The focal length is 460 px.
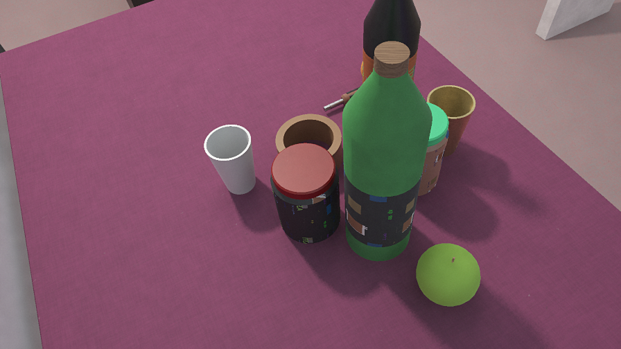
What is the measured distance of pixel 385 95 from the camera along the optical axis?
0.408 meters

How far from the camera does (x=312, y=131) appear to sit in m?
0.735

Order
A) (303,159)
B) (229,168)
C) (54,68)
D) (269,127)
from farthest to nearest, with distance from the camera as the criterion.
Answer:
(54,68) → (269,127) → (229,168) → (303,159)

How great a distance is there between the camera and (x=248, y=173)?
664mm

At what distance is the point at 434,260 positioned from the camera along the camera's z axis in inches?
21.27

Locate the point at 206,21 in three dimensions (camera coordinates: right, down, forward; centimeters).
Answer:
(-21.9, -32.2, 96.9)

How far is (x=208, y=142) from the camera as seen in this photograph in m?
0.645

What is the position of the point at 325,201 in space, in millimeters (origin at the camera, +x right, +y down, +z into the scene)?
(18, 33, 564)

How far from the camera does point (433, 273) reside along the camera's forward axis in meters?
0.535

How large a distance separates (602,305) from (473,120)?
323 mm

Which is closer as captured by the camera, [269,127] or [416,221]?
[416,221]

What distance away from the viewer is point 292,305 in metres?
0.588

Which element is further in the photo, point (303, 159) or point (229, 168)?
point (229, 168)

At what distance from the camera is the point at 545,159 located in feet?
2.275

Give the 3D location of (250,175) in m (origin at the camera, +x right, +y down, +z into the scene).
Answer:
(-0.087, 0.002, 0.673)

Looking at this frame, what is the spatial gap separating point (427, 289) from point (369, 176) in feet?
0.556

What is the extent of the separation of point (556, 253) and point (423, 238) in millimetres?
170

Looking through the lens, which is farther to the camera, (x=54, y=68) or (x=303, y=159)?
(x=54, y=68)

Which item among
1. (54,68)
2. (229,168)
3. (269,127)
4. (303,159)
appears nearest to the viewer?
(303,159)

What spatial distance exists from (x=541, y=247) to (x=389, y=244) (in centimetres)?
20.8

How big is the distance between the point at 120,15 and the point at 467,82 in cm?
73.9

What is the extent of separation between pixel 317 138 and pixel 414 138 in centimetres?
33.1

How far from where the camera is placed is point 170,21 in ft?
3.207
